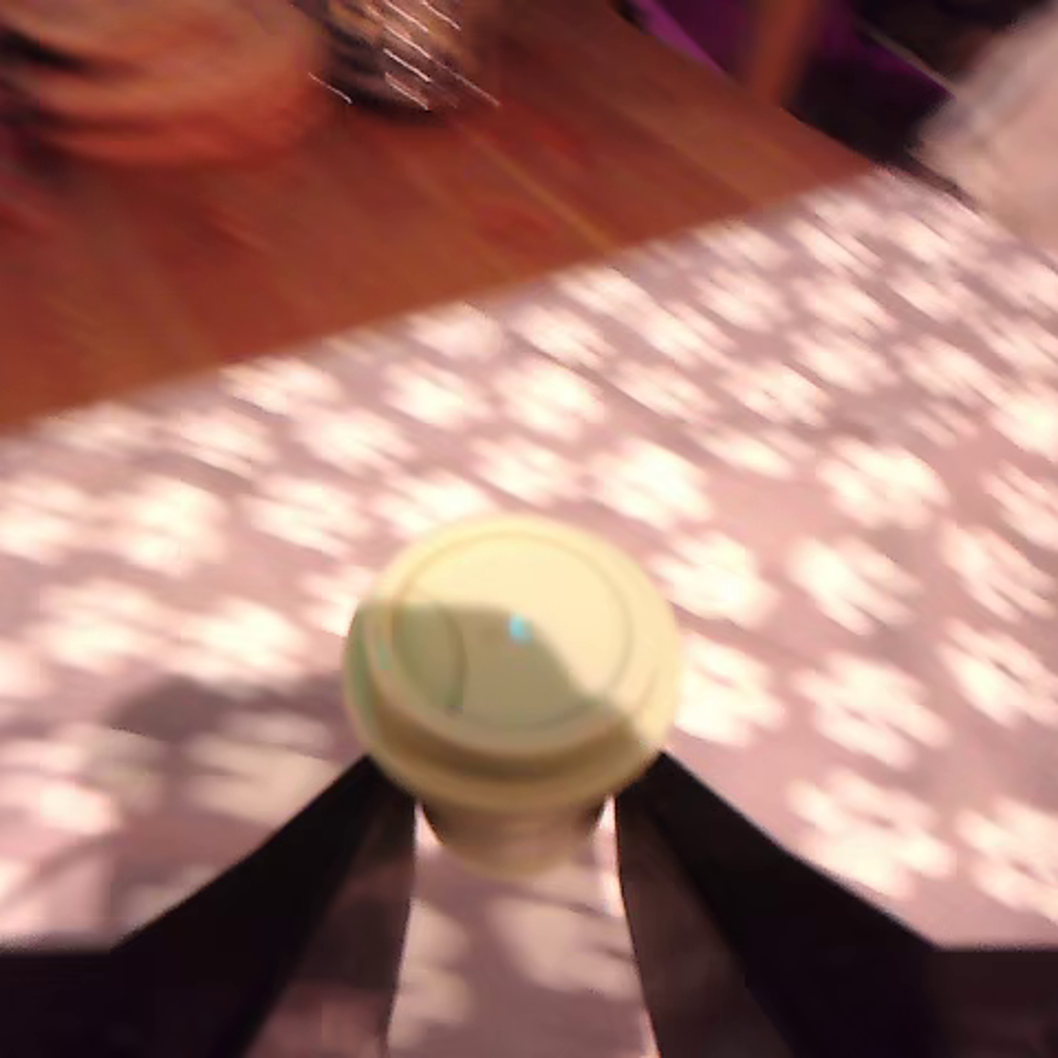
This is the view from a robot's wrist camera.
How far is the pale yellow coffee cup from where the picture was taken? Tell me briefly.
In camera coordinates, the pale yellow coffee cup has a depth of 4.0 inches.
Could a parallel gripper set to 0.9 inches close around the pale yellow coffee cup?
No.
